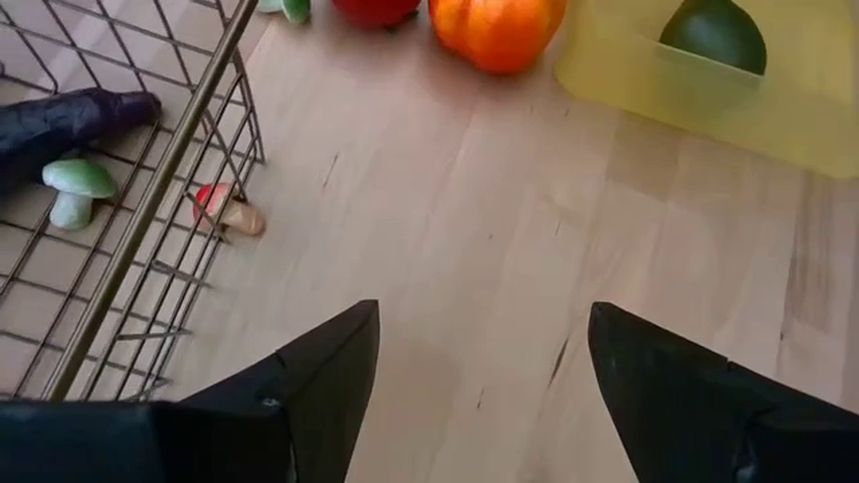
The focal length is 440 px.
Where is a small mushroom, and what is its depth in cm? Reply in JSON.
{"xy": [78, 179], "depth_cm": 21.1}
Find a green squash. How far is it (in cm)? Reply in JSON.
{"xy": [712, 28], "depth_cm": 27.0}
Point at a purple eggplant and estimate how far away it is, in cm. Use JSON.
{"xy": [48, 126], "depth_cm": 20.9}
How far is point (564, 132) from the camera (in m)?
0.287
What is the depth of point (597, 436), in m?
0.248
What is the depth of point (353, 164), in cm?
26.0
